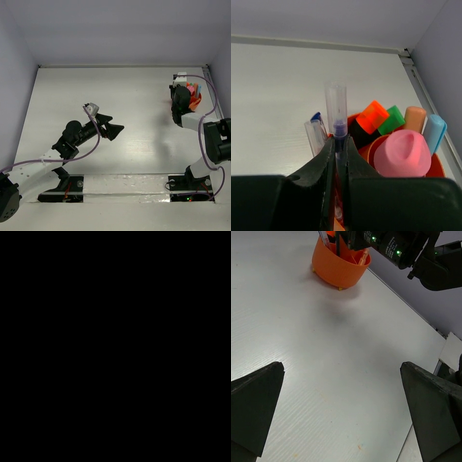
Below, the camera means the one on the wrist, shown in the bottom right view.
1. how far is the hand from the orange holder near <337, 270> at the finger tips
Around 40.1cm, I'd say.
